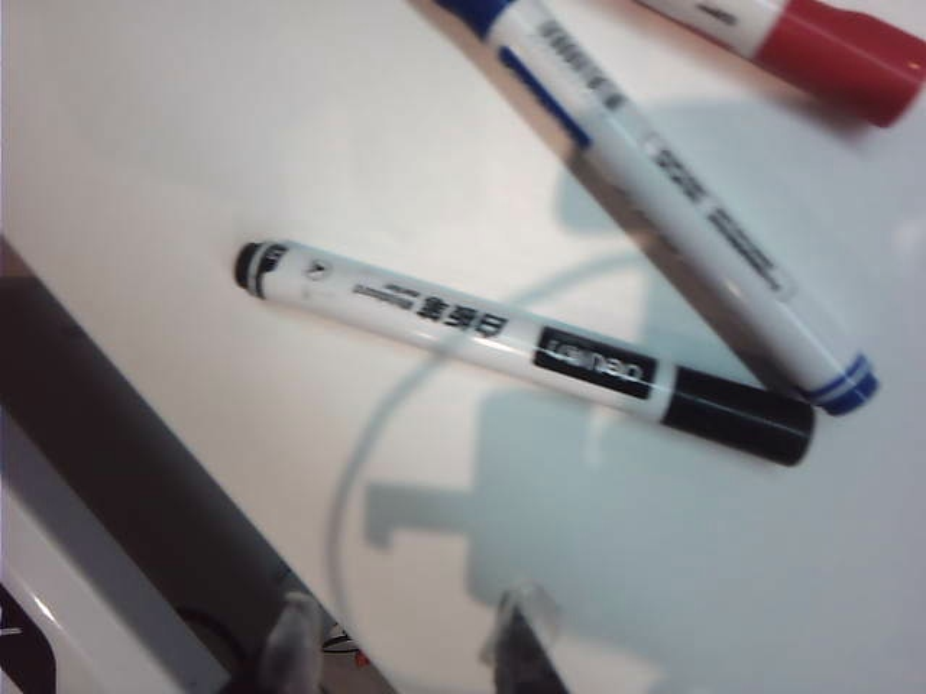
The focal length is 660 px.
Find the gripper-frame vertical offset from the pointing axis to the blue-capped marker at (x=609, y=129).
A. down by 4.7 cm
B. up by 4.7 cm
B
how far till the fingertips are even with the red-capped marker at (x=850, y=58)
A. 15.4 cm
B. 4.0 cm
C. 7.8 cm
C
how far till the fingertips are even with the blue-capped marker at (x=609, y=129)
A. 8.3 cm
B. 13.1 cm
A
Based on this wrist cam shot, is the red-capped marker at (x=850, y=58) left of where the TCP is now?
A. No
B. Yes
A
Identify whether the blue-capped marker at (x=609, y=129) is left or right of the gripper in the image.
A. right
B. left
A
